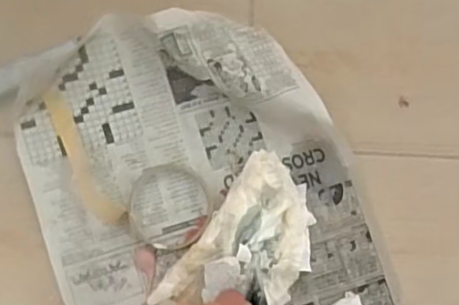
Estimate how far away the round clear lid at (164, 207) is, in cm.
59.7
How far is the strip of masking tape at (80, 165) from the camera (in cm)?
58.9
